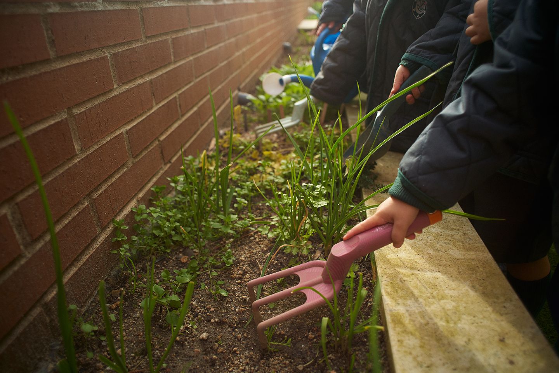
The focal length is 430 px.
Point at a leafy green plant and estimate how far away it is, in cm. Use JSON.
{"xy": [335, 173], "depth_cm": 56.8}
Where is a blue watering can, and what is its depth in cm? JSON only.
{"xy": [317, 60], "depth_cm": 113.6}
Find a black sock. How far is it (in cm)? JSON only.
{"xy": [530, 292], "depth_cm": 63.3}
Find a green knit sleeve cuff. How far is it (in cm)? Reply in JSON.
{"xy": [412, 194], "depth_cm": 45.2}
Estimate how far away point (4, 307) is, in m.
0.417
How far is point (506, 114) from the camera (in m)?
0.435
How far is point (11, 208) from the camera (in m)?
0.425
